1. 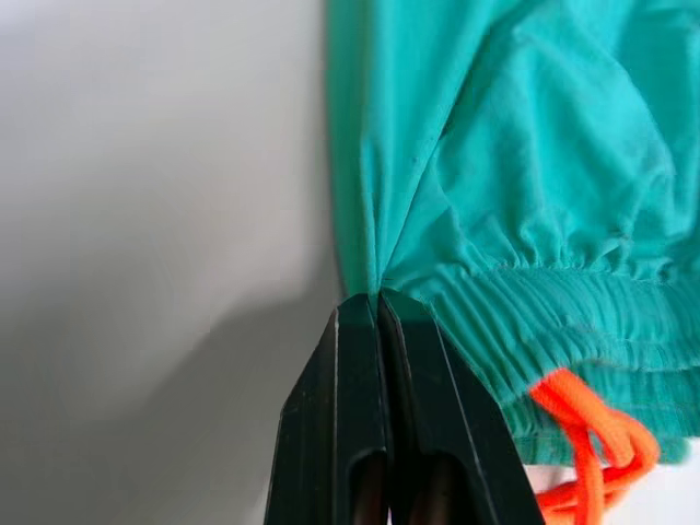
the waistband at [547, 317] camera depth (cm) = 10.0
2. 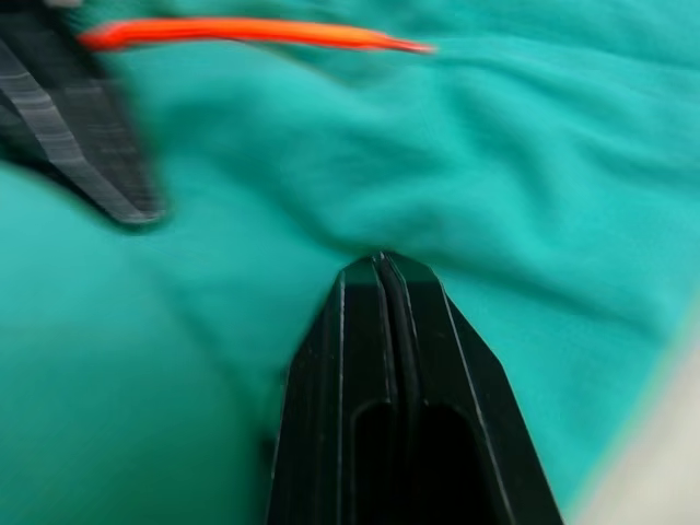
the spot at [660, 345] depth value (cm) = 8.8
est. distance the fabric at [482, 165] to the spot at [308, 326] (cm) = 5.2
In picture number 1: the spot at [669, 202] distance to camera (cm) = 13.2
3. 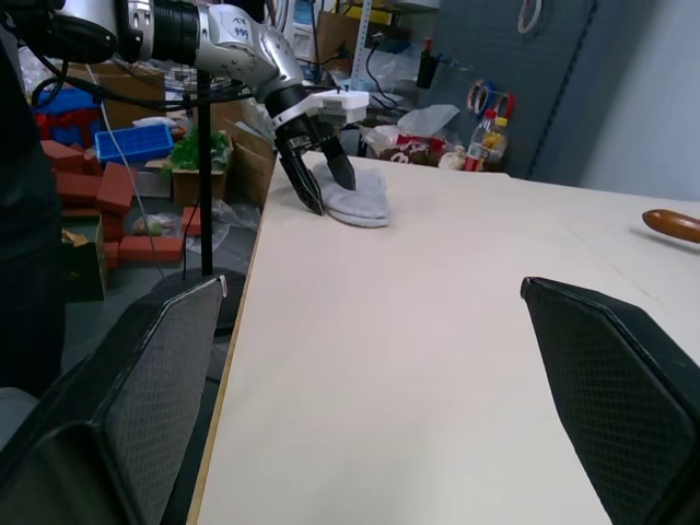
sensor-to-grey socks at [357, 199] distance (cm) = 48.5
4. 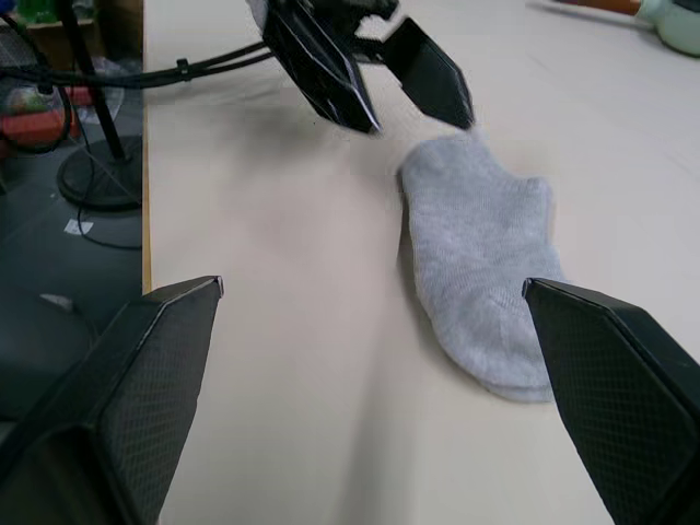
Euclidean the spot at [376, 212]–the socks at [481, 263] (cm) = 6.8
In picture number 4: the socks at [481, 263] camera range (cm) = 22.9
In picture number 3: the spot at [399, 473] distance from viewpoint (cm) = 20.7
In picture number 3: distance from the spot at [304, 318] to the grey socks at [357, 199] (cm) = 21.1
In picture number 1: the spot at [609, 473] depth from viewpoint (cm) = 9.6
